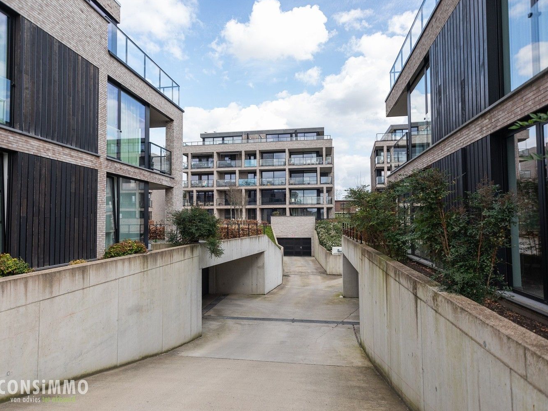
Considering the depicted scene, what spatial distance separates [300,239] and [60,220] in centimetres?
3417

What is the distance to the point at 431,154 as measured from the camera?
11.0 meters

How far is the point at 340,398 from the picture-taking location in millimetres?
6371

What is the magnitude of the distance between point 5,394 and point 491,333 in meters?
5.96

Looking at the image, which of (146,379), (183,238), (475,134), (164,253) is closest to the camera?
(146,379)

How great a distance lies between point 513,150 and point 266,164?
3885cm

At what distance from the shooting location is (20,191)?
7.90 meters

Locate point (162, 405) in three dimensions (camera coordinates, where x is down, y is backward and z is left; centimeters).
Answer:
(300, -516, 167)

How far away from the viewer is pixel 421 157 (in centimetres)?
1212

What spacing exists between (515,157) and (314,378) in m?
6.15

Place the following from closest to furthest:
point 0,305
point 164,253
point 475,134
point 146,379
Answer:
point 0,305 < point 146,379 < point 475,134 < point 164,253

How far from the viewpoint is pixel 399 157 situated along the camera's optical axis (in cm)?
1577

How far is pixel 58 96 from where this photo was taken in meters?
9.22

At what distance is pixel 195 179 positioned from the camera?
46656 mm

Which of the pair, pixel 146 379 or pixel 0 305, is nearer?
pixel 0 305

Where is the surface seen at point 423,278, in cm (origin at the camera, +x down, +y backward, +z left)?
(118, -574, -243)

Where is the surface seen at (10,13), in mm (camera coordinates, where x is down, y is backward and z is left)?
(-4466, -7907, 6146)

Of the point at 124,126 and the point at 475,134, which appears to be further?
the point at 124,126

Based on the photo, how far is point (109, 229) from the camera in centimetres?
1161

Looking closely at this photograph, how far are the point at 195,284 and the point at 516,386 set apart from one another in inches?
416

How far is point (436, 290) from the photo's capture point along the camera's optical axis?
474 cm

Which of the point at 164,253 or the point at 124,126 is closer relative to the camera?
the point at 164,253

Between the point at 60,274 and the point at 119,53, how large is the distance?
379 inches
